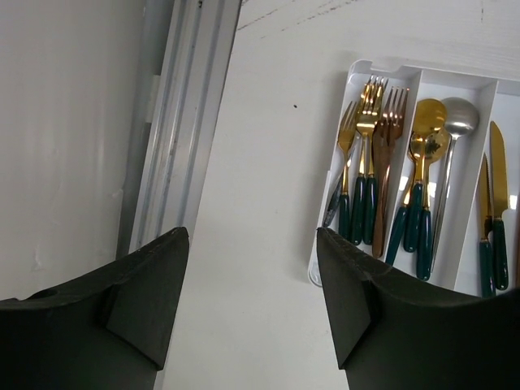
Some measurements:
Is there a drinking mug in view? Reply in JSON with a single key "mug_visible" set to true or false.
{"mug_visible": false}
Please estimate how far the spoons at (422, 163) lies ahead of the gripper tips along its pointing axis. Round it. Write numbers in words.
nineteen centimetres
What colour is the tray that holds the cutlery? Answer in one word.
White
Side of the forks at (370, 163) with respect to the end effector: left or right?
right
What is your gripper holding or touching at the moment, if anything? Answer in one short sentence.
The gripper isn't holding anything; its fingers are open and empty.
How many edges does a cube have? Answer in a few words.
Twelve edges
